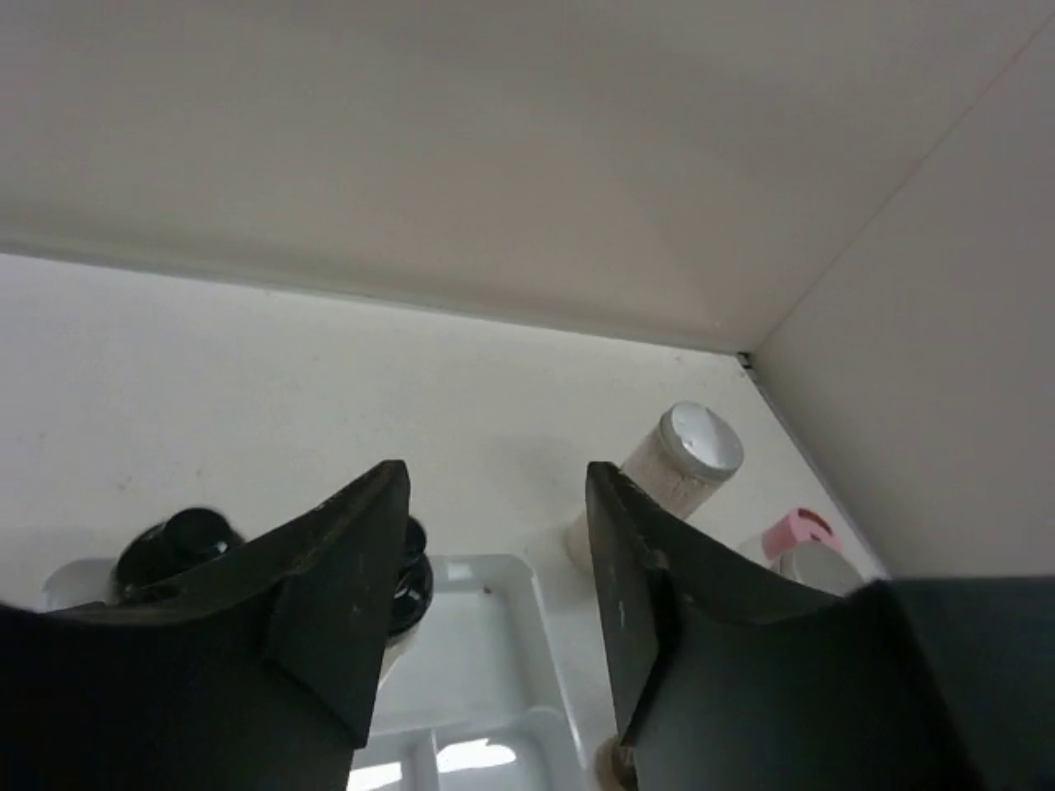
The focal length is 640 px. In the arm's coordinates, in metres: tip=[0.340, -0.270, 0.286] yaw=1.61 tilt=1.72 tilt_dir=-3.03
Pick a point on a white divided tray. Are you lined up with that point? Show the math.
White divided tray: pixel (470, 712)
Going straight down, the gripper lands: below the picture
Offset right in the picture: about 0.097 m
Offset up in the picture: about 0.065 m
Picture right, in the arm's axes = (cos(yaw), sin(yaw)) = (cos(1.61), sin(1.61)) = (-0.039, 0.999)
Picture up, in the arm's axes = (-sin(yaw), cos(yaw)) = (-0.999, -0.039)
Move = offset right * picture right + offset up * picture up = 0.097 * (-0.039, 0.999) + 0.065 * (-0.999, -0.039) = (-0.069, 0.094) m
New position = tip + move = (0.340, -0.270) + (-0.069, 0.094) = (0.271, -0.176) m
Distance to move = sqrt((-0.069)^2 + 0.094^2) = 0.117 m
Lined up (within 0.02 m)? 0.117 >= 0.02, so no
